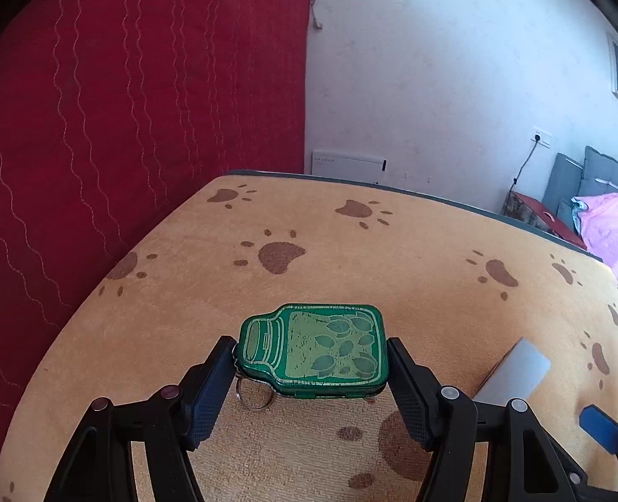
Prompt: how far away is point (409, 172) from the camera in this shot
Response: 130.9 centimetres.

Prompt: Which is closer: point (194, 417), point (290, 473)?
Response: Point (194, 417).

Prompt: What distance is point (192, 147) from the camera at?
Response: 35.6 centimetres.

